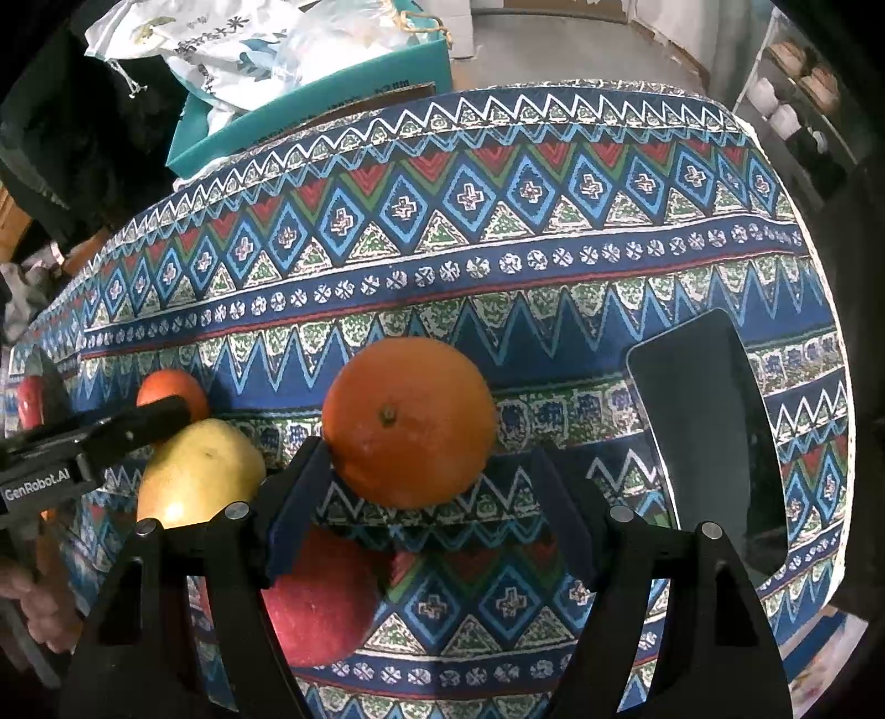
Quick one: the larger orange @ (410,418) wider than 40 millimetres? Answer in JSON. -> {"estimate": true}
Is the larger orange @ (410,418) supposed to come closer to the camera or go farther from the camera to get to the teal crate @ (422,63)? Answer in JSON. -> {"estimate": "farther"}
To get to the teal crate @ (422,63), does the larger orange @ (410,418) need to travel up or down in the frame? Answer in JSON. -> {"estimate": "up"}
